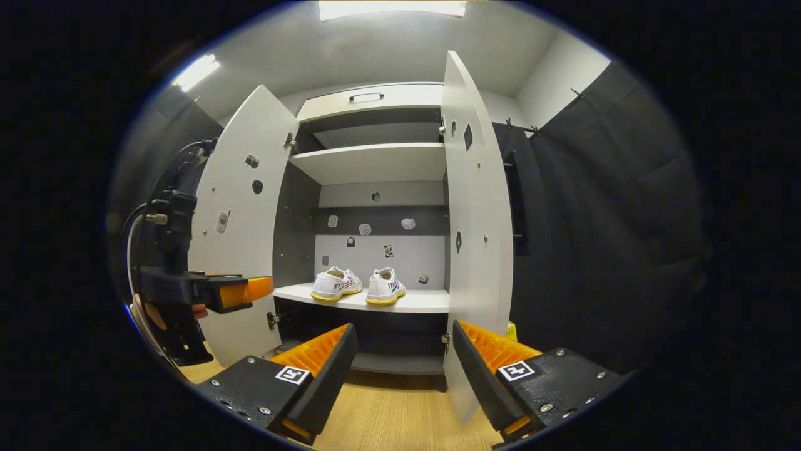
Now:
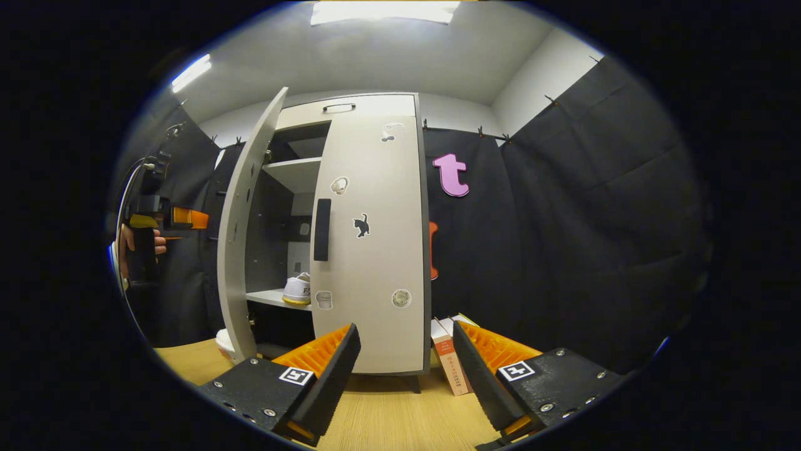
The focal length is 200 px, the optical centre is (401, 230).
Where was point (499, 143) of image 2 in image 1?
[528, 134]
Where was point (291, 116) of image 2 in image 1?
[317, 106]
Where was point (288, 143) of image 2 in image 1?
[314, 134]
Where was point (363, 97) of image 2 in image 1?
[390, 87]
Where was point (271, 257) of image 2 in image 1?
[298, 250]
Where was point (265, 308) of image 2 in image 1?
[294, 305]
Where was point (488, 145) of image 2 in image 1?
[517, 136]
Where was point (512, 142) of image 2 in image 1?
[541, 134]
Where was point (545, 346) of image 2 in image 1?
[571, 346]
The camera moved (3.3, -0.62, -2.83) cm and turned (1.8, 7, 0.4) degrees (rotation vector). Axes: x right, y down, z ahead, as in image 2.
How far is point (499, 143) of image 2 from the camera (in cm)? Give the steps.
Same point in image 1: (528, 134)
Lens distortion: too large to triangulate
Depth by eye ≈ 112.3 cm
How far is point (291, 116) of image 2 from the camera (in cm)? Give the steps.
Same point in image 1: (317, 106)
Lens distortion: too large to triangulate
Depth by eye ≈ 54.3 cm
